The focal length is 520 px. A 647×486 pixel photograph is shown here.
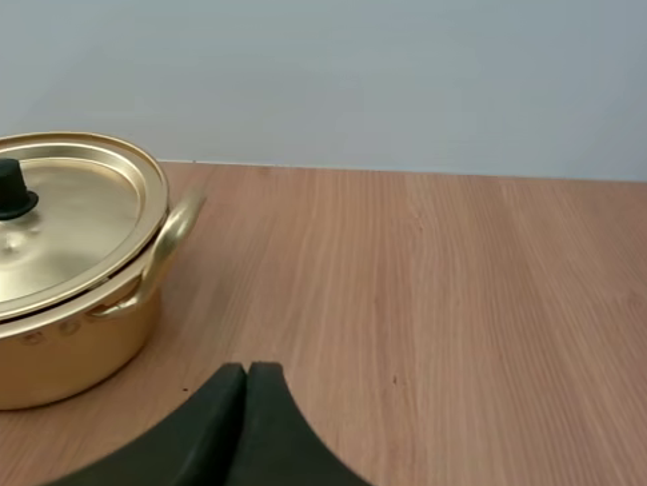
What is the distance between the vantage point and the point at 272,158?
496 millimetres

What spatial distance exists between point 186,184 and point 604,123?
364mm

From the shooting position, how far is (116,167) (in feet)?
1.04

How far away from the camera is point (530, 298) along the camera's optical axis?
1.115ft

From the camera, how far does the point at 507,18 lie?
0.40 meters

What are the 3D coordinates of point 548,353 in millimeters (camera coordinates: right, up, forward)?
(130, -64, 301)

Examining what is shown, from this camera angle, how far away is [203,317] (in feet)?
1.06

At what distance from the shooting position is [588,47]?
40.8 centimetres

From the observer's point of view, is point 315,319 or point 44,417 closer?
point 44,417

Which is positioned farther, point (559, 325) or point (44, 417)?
point (559, 325)

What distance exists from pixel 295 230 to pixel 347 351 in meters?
0.13

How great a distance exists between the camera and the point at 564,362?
0.30m

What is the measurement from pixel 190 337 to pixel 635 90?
0.40 m

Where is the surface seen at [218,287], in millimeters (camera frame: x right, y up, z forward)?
(-71, -30, 347)

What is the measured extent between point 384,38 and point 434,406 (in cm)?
28.9

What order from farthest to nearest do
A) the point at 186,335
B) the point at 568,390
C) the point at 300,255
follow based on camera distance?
the point at 300,255 > the point at 186,335 > the point at 568,390

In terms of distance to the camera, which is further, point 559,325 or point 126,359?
point 559,325

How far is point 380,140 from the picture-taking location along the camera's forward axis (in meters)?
0.47

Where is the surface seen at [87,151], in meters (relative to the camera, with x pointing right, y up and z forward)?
(-0.149, 0.057, 0.321)

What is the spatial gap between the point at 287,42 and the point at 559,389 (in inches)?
12.70

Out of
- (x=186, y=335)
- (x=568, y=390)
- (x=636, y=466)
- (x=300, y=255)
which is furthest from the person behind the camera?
(x=300, y=255)

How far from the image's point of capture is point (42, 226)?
270 mm

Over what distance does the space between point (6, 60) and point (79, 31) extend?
0.08m
